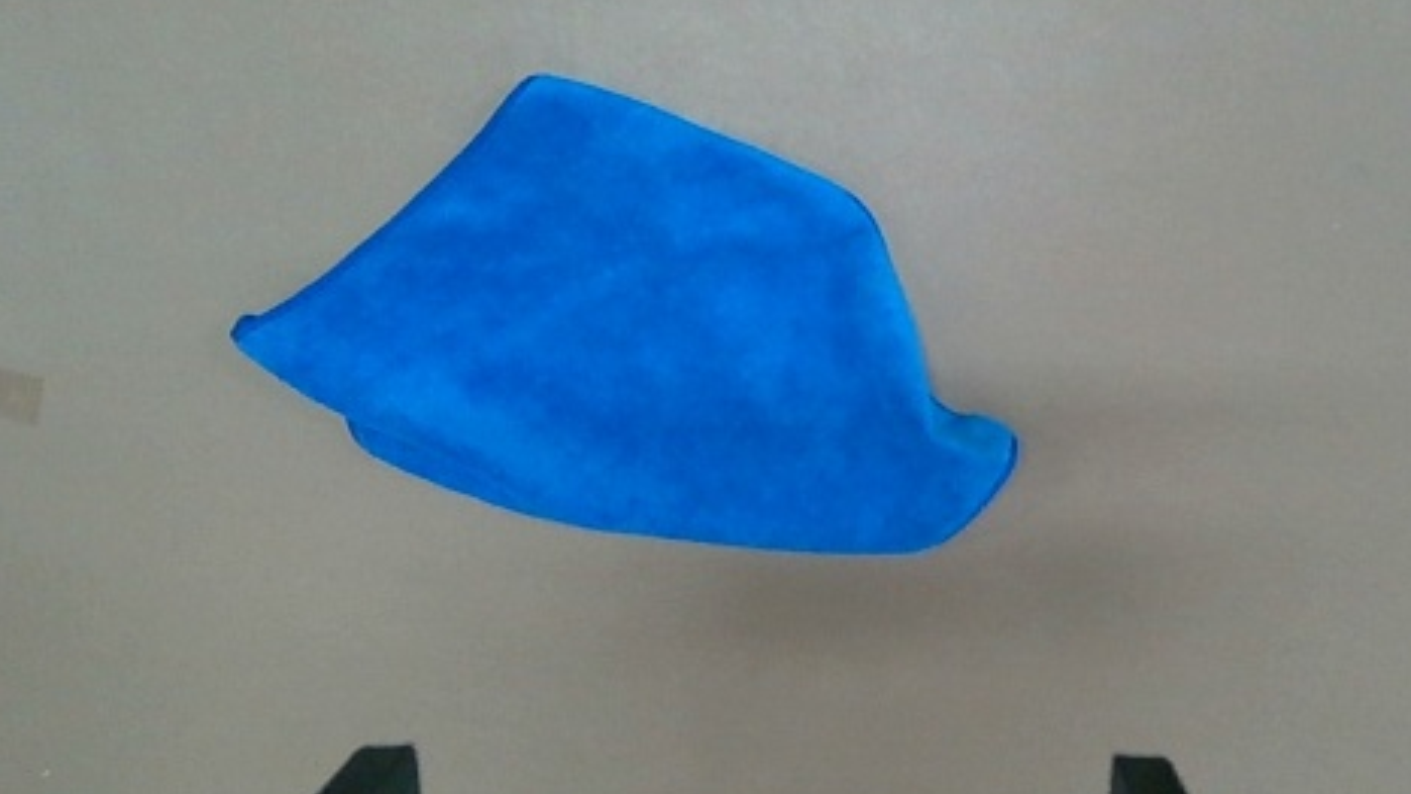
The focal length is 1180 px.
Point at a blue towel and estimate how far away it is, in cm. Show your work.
Position in the image: (625, 319)
Edge pixels: (376, 230), (1006, 473)
Apparent size = √((1006 - 376)² + (473 - 230)²) = 675 px
Physical size ≈ 31.9 cm
Distance = focal length · physical size / apparent size = 1180 · 31.9 / 675 = 55.8 cm
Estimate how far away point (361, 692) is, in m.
0.582
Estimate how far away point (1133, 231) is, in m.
0.555
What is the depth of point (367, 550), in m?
0.573
